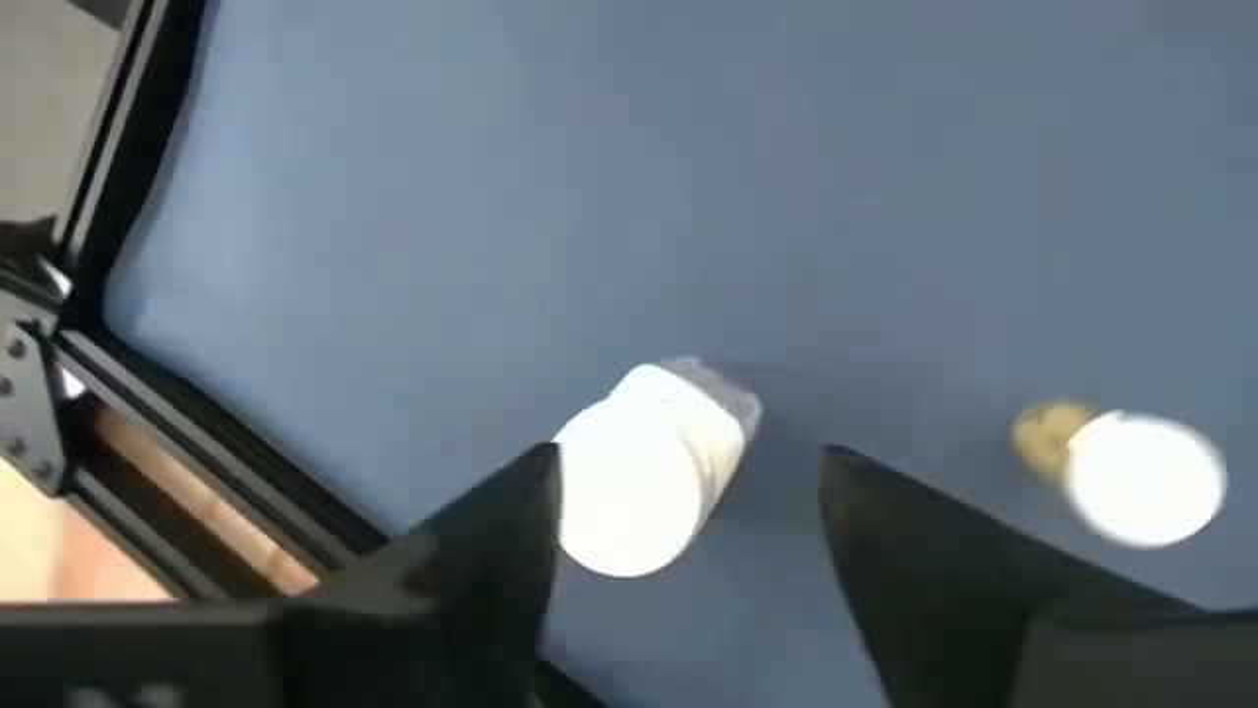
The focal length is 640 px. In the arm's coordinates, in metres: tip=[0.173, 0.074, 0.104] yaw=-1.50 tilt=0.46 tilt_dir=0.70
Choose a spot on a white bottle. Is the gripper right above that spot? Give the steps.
White bottle: at (653, 445)
Where the gripper would land: (732, 441)
Gap right in the picture ≈ -0.012 m
Gap up in the picture ≈ 0.001 m
Picture right, in the arm's axes = (cos(yaw), sin(yaw)) = (cos(-1.50), sin(-1.50)) = (0.071, -0.997)
Picture up, in the arm's axes = (-sin(yaw), cos(yaw)) = (0.997, 0.071)
Move = gap right · picture right + gap up · picture up = -0.012 · (0.071, -0.997) + 0.001 · (0.997, 0.071) = (0.000, 0.012) m
New position = tip + move = (0.173, 0.074) + (0.000, 0.012) = (0.173, 0.086) m
Length of the move = √(0.000² + 0.012²) = 0.012 m
Lined up (within 0.02 m)? 0.012 < 0.02, so yes
